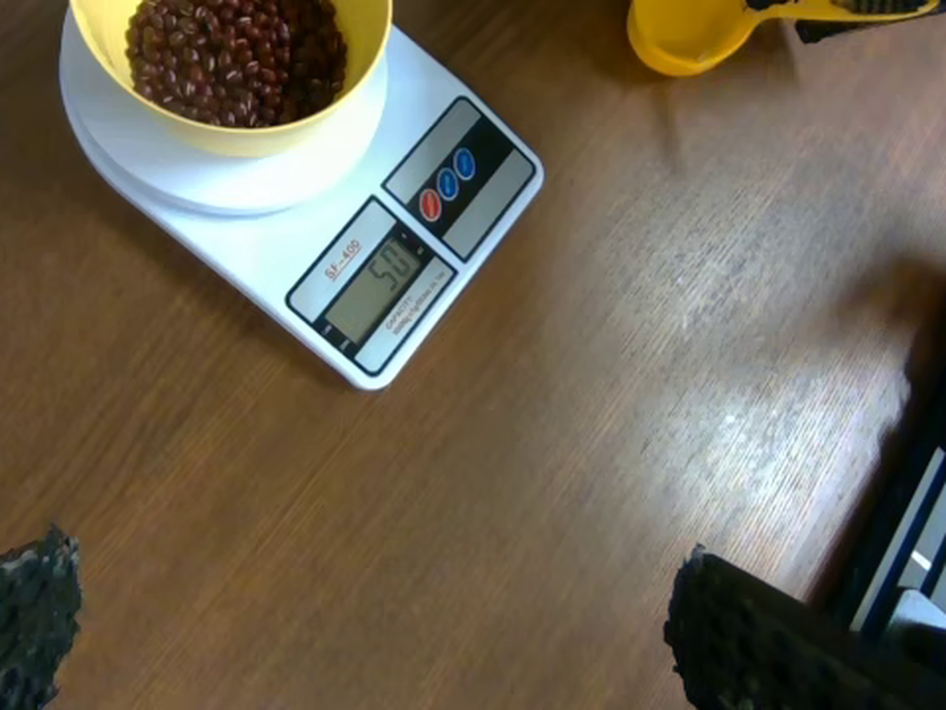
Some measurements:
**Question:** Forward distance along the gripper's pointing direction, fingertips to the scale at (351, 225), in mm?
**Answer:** Still 224 millimeters.

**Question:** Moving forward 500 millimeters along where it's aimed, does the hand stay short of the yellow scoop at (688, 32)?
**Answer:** No.

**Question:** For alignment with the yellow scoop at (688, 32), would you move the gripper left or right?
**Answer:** Right!

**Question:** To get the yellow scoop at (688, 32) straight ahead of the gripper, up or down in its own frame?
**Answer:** Go up.

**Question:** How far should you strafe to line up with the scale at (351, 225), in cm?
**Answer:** Best guess: 1.5 centimeters left.

